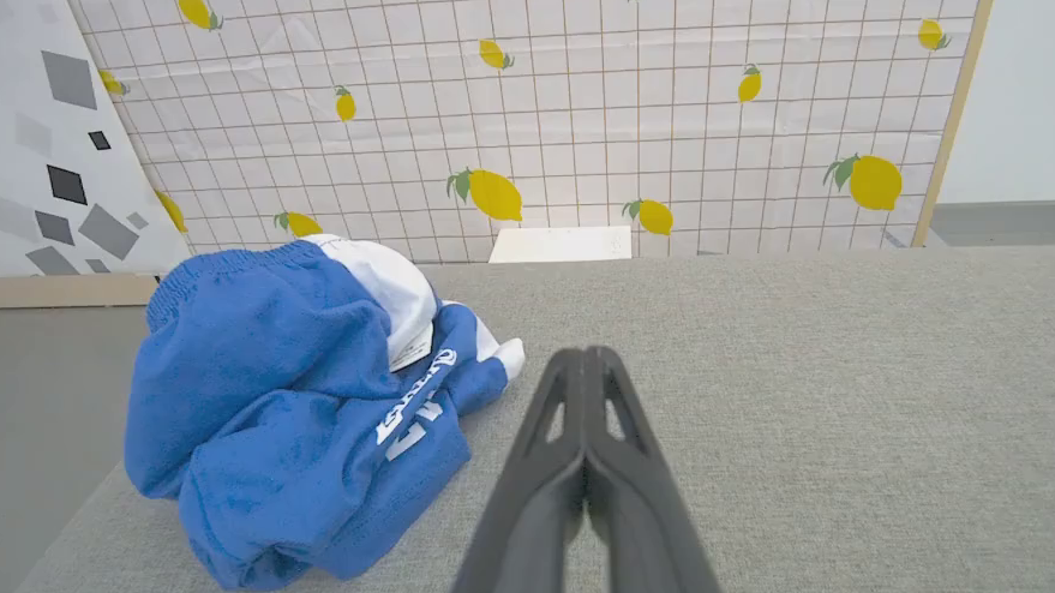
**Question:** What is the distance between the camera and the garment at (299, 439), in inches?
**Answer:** Estimated at 9.2 in.

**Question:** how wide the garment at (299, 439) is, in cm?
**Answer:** I'd say 14.8 cm.

